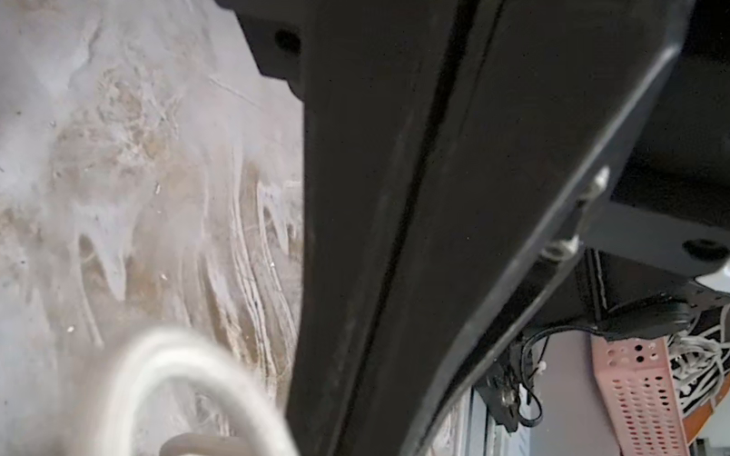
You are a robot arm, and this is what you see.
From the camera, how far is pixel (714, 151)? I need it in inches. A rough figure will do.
Its depth is about 4 in.

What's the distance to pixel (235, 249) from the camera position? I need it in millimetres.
The camera is 225 mm from pixel (235, 249).

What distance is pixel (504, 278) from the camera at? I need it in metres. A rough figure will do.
Pixel (504, 278) sits about 0.08 m away.

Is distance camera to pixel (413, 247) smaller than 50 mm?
No

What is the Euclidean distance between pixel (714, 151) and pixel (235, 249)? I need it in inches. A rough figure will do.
Approximately 6 in.

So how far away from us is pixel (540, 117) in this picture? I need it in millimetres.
About 77 mm.

